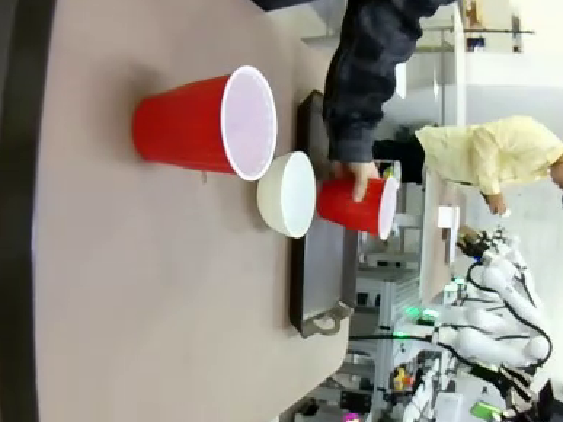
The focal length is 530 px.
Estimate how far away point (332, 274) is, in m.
0.983
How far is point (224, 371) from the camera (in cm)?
64.7
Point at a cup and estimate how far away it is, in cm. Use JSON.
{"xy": [213, 124], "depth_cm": 40.0}
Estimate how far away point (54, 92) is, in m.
0.365
